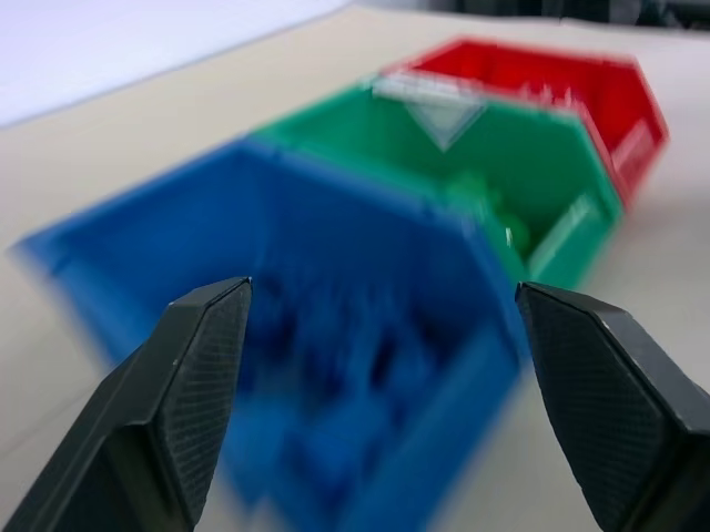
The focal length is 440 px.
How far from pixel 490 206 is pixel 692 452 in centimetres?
22.3

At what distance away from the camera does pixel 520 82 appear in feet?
1.18

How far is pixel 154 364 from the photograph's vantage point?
6.4cm

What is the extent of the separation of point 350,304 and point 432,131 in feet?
0.45

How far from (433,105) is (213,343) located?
0.24m

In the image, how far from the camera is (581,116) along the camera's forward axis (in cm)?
23.9

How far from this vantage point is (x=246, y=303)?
100 millimetres

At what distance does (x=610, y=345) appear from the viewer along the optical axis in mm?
68

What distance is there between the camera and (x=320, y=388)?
0.18 metres

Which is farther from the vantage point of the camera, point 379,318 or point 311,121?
point 311,121

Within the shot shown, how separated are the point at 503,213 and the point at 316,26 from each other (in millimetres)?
655

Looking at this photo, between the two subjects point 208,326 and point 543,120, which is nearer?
point 208,326

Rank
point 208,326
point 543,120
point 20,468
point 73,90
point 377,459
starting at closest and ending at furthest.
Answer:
1. point 208,326
2. point 377,459
3. point 20,468
4. point 543,120
5. point 73,90

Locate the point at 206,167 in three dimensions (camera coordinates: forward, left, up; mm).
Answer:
(211, 72, 49)

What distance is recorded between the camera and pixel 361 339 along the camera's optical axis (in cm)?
19.4

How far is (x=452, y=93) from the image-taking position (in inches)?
10.58

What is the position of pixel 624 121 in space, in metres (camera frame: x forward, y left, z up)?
(0.327, -0.203, 0.111)

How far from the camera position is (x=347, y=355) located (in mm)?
189

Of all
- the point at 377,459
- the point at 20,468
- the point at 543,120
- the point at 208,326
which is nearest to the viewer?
the point at 208,326

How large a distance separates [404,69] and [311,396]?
257mm

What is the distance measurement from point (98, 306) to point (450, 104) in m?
0.22

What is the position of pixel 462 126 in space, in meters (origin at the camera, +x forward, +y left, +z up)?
(0.270, -0.066, 0.088)

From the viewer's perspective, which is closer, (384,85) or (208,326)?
(208,326)
